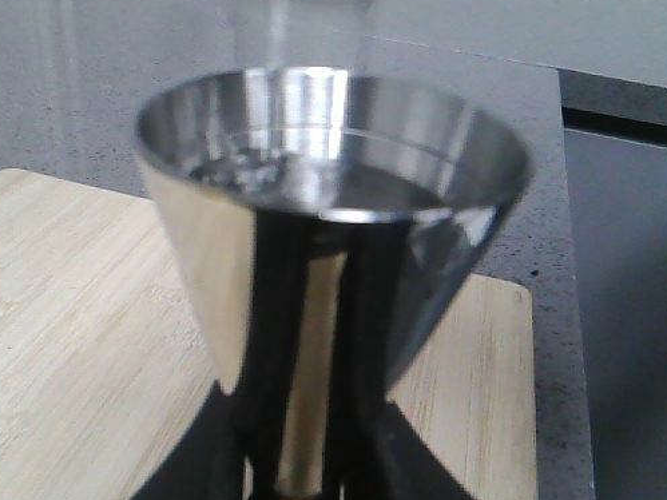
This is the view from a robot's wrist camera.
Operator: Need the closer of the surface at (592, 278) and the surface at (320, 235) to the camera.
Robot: The surface at (320, 235)
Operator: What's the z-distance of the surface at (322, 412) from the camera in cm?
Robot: About 8.1 cm
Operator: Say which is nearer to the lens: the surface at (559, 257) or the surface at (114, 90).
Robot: The surface at (559, 257)
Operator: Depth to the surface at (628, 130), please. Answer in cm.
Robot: About 70.5 cm
